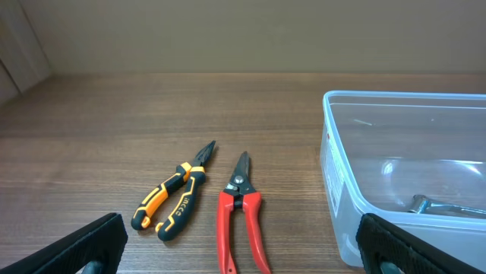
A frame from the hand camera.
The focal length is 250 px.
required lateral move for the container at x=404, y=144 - Right
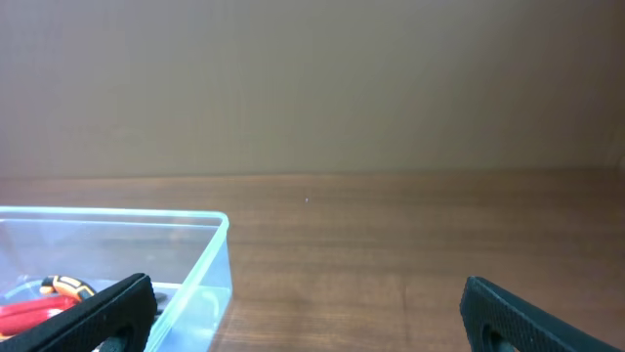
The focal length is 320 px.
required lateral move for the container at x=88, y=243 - Left
